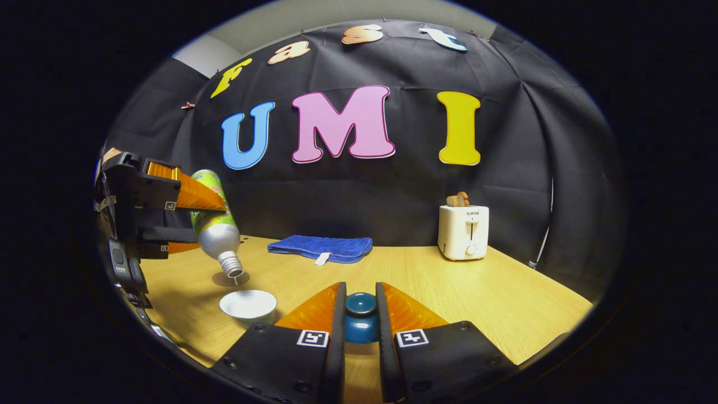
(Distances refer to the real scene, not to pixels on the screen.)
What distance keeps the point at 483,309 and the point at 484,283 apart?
103mm

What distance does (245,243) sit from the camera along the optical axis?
724 mm

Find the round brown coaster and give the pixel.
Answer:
[227,281]

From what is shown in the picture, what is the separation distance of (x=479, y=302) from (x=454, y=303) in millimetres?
46

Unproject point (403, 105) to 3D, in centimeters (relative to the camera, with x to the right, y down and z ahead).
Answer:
(15.4, -40.4, 52.6)

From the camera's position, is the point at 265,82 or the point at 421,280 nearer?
the point at 421,280

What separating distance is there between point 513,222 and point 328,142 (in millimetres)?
779

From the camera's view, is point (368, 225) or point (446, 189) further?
point (368, 225)

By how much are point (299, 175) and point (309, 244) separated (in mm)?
308

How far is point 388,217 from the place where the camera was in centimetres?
65.3

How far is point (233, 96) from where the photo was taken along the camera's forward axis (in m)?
0.62

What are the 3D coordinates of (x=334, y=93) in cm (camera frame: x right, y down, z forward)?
(-10.0, -49.4, 56.4)

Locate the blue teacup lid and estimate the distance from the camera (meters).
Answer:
(360, 324), 0.093 meters

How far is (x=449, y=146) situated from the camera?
0.52 meters

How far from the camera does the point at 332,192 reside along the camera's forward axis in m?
0.67

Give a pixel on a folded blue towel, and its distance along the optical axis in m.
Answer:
[320,247], 0.625 m

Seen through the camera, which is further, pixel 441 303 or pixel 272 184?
pixel 272 184

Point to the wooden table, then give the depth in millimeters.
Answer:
[477,291], 251 millimeters

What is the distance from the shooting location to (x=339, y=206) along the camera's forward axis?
0.68m

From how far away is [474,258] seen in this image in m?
0.39

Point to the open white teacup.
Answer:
[248,306]

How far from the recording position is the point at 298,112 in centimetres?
60.1

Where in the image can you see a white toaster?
[463, 230]
